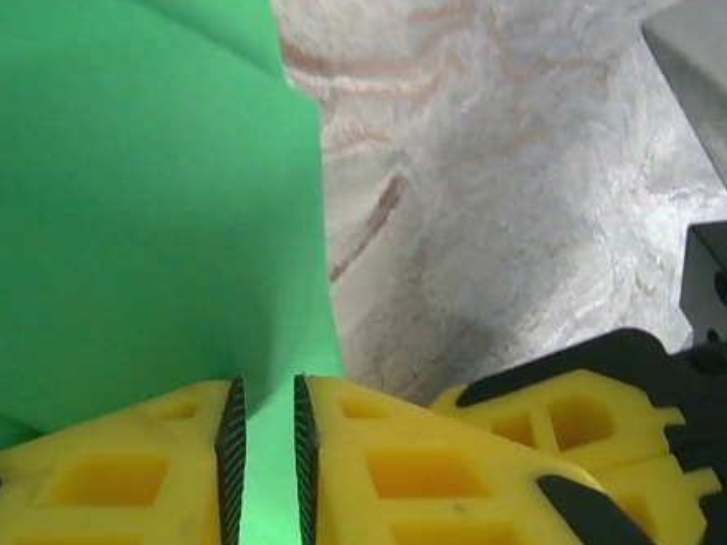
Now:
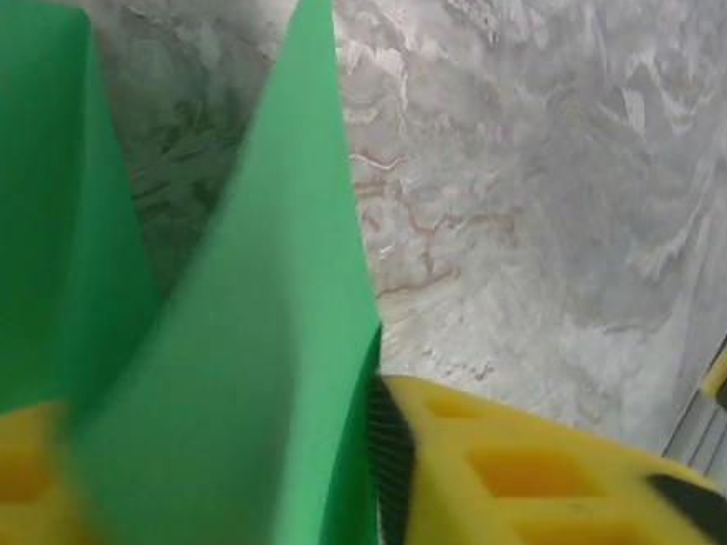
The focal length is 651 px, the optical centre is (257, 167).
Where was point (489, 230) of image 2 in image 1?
[582, 79]
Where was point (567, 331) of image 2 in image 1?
[639, 197]
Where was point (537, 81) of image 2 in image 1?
out of view
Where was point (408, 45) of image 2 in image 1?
out of view
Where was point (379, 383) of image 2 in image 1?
on the gripper
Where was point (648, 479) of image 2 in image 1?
on the gripper
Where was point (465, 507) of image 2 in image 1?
on the gripper
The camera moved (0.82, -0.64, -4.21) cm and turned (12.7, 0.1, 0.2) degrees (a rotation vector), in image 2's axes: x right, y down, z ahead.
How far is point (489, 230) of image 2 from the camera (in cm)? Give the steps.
Match in image 1: (582, 79)
Lens distortion: small
Without the rotation = (582, 79) rotated by (-12.7, -0.1, -0.2) degrees = (579, 223)
Parallax in x = 579 - 489 = 90 px
Pixels from centre = 579 - 257 = 322 px
Depth = (focal length * move right - pixels from centre * move ahead) / parallax = (651 * 0.82 - 322 * (-4.21)) / 90 = (533.82 - (-1355.62)) / 90 = 1889.44 / 90 = 21.0 cm
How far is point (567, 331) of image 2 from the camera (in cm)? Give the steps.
Match in image 1: (639, 197)
Lens distortion: small
Without the rotation = (639, 197) rotated by (-12.7, -0.1, -0.2) degrees = (651, 344)
Parallax in x = 651 - 567 = 84 px
Pixels from centre = 651 - 257 = 394 px
Depth = (focal length * move right - pixels from centre * move ahead) / parallax = (651 * 0.82 - 394 * (-4.21)) / 84 = (533.82 - (-1658.74)) / 84 = 2192.56 / 84 = 26.1 cm
